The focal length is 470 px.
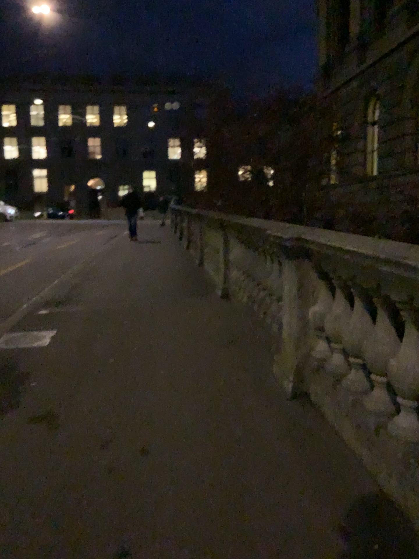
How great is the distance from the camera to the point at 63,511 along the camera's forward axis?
2.00 metres

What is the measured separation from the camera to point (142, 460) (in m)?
2.37

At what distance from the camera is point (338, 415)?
249 cm

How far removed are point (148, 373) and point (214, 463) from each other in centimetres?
137

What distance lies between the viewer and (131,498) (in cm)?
207

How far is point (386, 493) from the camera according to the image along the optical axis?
6.36 feet

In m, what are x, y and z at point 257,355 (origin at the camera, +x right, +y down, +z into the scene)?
(0.40, 0.68, 3.84)

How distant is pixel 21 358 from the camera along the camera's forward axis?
13.4 feet

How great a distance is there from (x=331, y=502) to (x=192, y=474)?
2.14 feet

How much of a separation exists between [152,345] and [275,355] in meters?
1.26

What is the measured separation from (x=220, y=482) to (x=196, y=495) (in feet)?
0.45

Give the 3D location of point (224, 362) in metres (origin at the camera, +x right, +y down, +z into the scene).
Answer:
(0.13, 0.71, 3.74)

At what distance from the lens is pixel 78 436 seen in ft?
8.68

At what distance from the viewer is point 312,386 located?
2932 millimetres

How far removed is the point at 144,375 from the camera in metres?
3.54

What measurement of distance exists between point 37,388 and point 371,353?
2.35 m

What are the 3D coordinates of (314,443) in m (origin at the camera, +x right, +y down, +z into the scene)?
(0.55, 0.88, 2.44)
